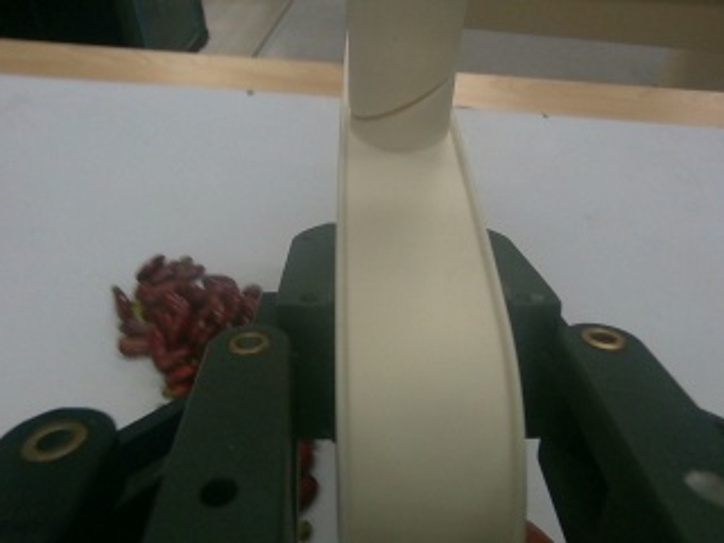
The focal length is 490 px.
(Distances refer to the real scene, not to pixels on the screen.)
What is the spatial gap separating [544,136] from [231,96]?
0.209 metres

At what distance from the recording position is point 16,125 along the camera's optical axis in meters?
0.301

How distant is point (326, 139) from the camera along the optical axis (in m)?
0.301

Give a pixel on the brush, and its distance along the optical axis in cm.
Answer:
(415, 340), 6.6 cm

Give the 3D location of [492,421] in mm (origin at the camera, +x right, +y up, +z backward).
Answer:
(17, -20, -64)

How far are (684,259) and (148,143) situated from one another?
0.978 feet

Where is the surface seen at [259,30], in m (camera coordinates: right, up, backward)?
(-0.450, 1.055, -2.143)

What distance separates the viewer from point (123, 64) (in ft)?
1.284

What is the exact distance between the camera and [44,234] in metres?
0.234

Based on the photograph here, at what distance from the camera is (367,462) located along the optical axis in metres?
0.063

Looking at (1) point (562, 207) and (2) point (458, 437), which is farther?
(1) point (562, 207)

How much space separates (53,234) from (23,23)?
1220 mm

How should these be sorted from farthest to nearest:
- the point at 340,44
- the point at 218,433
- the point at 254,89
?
the point at 340,44 > the point at 254,89 > the point at 218,433

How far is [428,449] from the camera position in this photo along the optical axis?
0.063m

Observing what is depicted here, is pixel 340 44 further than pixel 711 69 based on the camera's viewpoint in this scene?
Yes

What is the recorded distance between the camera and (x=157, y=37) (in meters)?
1.469

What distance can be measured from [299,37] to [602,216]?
6.993 ft

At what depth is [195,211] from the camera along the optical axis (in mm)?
250
